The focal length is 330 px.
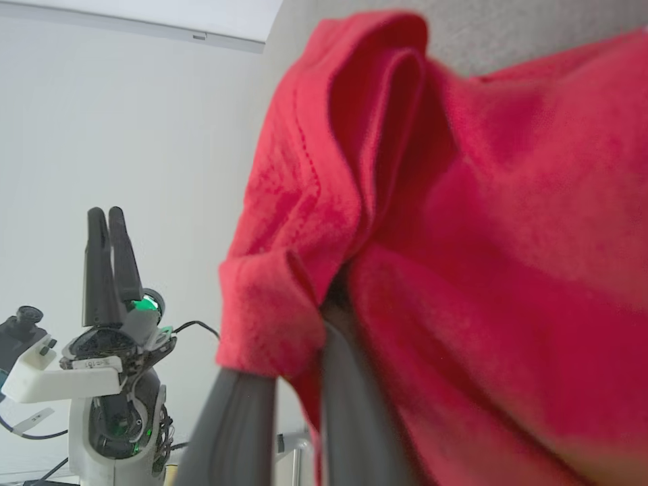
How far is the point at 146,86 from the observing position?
0.671 m

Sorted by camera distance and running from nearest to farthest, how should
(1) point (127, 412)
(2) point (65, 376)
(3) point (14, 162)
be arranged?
1. (2) point (65, 376)
2. (1) point (127, 412)
3. (3) point (14, 162)

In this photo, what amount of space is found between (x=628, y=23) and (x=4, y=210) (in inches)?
35.14

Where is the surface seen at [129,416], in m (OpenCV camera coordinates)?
(-0.143, 0.128, 0.229)

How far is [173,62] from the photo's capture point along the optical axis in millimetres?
684

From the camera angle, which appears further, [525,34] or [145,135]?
[145,135]

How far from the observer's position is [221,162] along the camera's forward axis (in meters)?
0.732

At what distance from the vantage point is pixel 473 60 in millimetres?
144

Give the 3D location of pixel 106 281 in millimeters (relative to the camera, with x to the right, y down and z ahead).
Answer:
(-154, 27, 220)

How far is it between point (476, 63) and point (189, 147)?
0.690 metres

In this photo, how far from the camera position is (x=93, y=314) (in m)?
0.213

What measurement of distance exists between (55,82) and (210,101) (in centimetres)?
31.1

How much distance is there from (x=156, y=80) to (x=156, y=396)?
0.681 metres

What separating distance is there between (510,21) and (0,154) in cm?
85.8

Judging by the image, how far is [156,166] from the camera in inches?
27.28

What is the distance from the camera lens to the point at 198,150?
28.22 inches

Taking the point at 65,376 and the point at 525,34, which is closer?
the point at 525,34

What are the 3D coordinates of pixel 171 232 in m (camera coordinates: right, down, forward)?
(-0.346, -0.025, 0.717)

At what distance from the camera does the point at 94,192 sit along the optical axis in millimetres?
657

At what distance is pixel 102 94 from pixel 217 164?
27.5 centimetres

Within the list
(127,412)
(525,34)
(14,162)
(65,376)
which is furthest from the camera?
(14,162)

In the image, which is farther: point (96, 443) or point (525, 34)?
point (96, 443)

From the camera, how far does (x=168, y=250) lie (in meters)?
0.721
